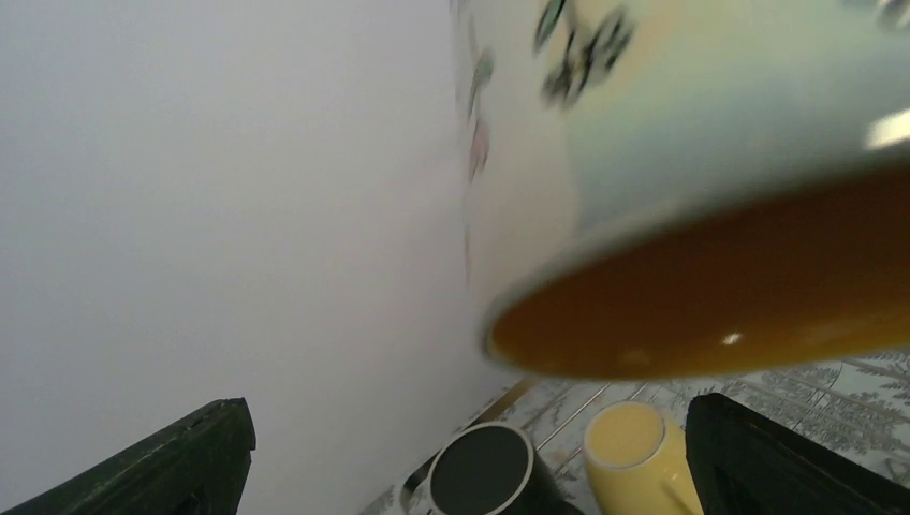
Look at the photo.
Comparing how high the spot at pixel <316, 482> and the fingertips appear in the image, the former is lower.
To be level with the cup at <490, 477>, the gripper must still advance 14.8 centimetres.
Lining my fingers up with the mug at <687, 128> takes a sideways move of 1.9 centimetres to the right.
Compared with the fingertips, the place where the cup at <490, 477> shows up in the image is lower.
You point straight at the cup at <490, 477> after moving 1.9 centimetres to the right and 19.5 centimetres down.
